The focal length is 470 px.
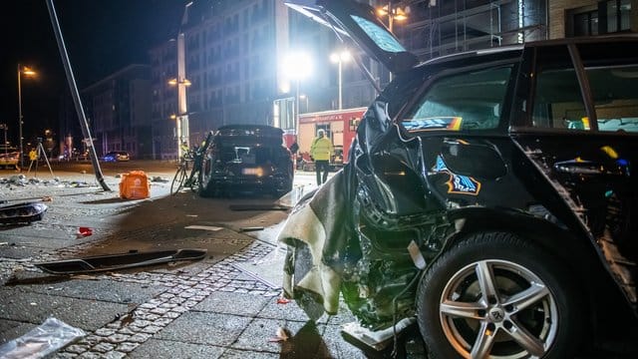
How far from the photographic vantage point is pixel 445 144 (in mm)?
2695

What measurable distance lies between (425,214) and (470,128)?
0.58m

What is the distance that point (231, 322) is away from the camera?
3.62 m

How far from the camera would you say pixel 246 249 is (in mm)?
6195

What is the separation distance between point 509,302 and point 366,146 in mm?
1249

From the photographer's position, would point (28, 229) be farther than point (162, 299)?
Yes

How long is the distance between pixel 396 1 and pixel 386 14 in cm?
1116

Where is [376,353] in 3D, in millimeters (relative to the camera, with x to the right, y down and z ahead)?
(362, 1099, 2982)

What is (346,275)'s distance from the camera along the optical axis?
119 inches

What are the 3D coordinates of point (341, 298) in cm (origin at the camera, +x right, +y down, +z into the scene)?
(20, 108, 429)

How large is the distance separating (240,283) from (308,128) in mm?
25117

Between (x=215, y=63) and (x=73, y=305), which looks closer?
(x=73, y=305)

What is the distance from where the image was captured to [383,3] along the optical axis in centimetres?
3356

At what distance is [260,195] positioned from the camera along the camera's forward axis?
1260 centimetres

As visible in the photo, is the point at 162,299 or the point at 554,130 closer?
the point at 554,130

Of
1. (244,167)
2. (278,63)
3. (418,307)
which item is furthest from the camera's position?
(278,63)

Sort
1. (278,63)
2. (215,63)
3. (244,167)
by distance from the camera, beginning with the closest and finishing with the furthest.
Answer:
(244,167) → (278,63) → (215,63)

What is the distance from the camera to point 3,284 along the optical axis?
4.57 m

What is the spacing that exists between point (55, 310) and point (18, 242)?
3.38m

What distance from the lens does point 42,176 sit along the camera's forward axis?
23531 millimetres

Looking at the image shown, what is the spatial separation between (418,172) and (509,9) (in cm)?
2466

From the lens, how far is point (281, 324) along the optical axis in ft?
11.8

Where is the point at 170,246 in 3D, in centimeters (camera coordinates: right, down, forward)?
(-200, 91, 639)
